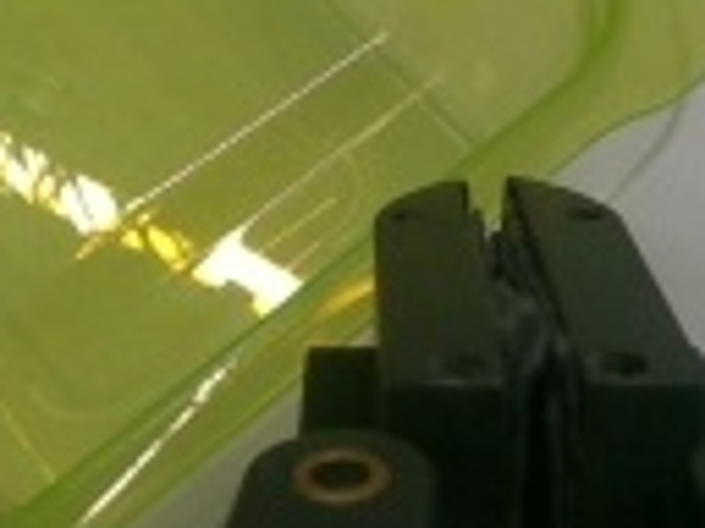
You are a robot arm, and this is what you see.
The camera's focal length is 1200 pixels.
> Please report the distance between the lens and the green tub seen at (x=13, y=74). [centimetres]
Approximately 18.7 cm
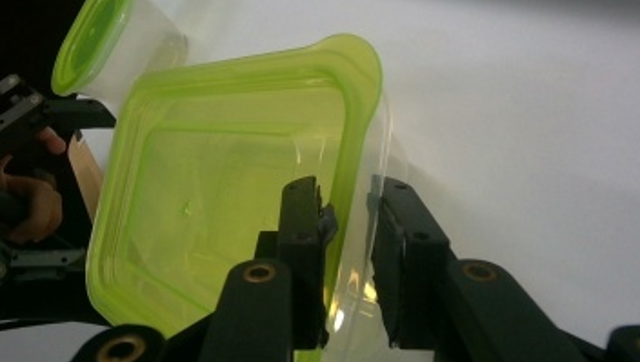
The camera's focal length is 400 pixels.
> Please report the distance between the lens and pixel (x=60, y=75). [centimetres]
Approximately 29.2 cm
